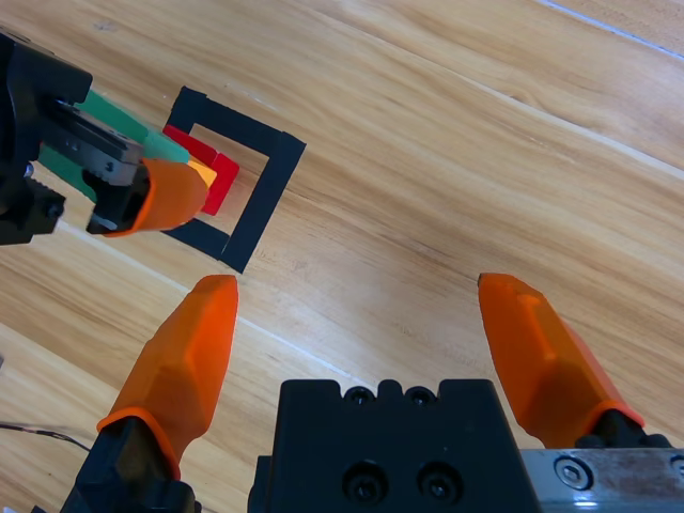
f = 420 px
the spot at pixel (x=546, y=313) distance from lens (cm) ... 11.1
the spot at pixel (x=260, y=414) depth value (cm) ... 29.6
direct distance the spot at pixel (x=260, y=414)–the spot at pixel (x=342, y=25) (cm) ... 28.0
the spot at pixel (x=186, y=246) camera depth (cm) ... 30.2
